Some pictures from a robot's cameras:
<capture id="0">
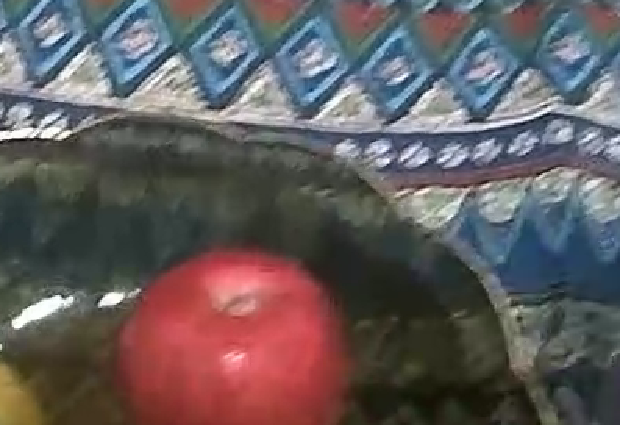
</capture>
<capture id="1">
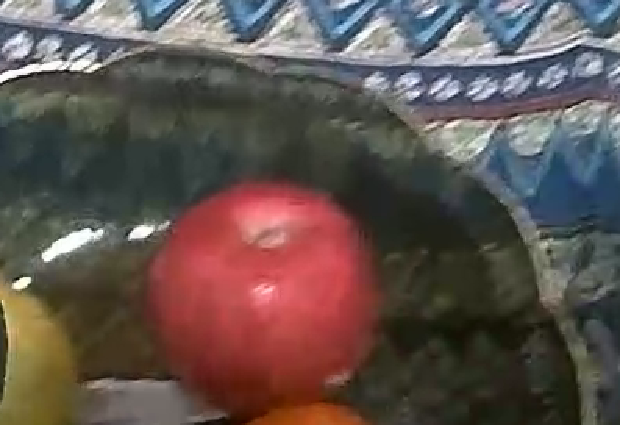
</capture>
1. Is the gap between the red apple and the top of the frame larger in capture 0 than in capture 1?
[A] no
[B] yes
[B]
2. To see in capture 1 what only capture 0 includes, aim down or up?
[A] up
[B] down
[A]
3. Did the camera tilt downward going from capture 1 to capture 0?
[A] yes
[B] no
[B]
